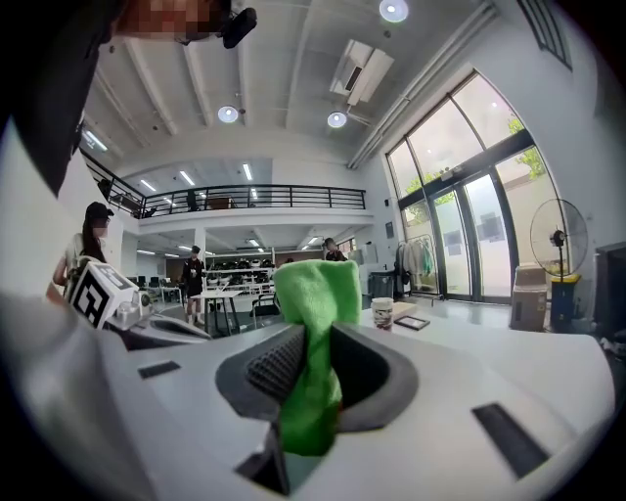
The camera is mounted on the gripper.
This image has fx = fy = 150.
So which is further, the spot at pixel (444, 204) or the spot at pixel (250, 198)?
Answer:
spot at pixel (250, 198)
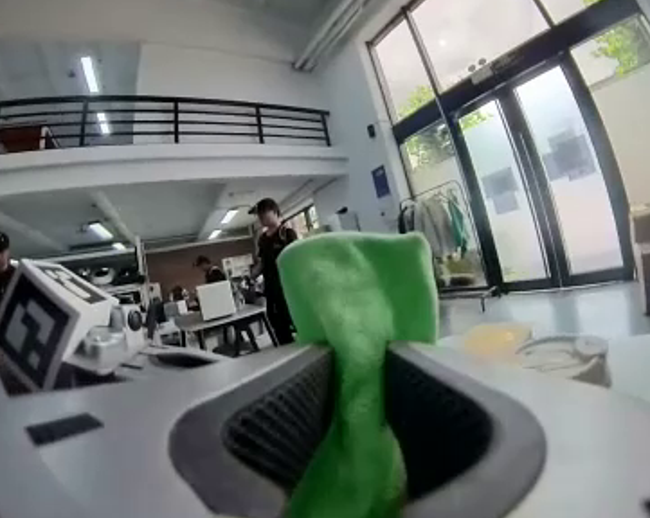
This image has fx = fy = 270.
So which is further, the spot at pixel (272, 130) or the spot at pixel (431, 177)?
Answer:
spot at pixel (272, 130)
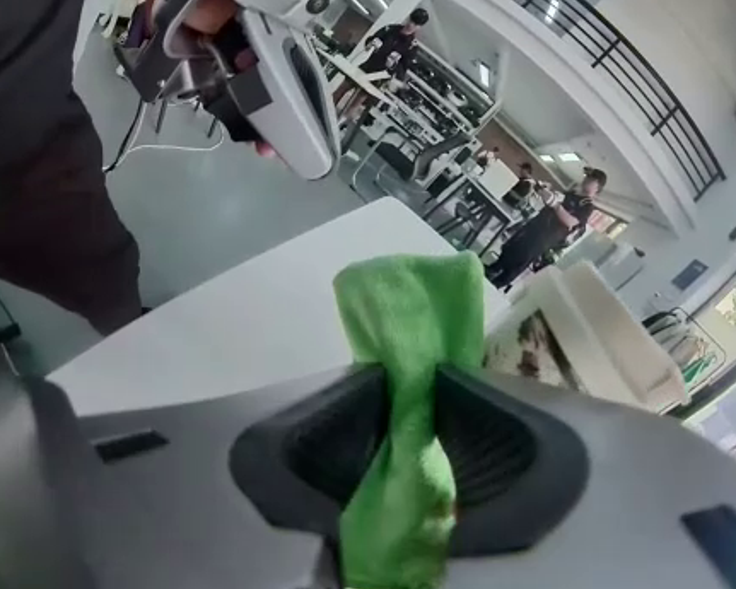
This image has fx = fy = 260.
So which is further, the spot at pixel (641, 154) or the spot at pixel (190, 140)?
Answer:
spot at pixel (641, 154)
